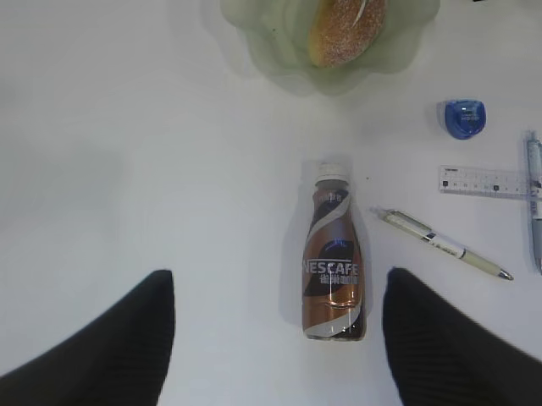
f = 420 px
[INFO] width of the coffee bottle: 5 cm
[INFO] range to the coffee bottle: 37 cm
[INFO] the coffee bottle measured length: 16 cm
